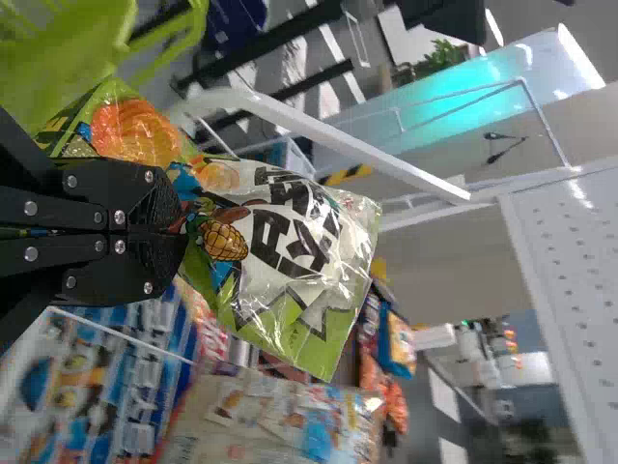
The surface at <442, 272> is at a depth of 168 cm.
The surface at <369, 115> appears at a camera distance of 216 cm.
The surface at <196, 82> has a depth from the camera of 210 cm.
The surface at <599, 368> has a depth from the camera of 31 cm.
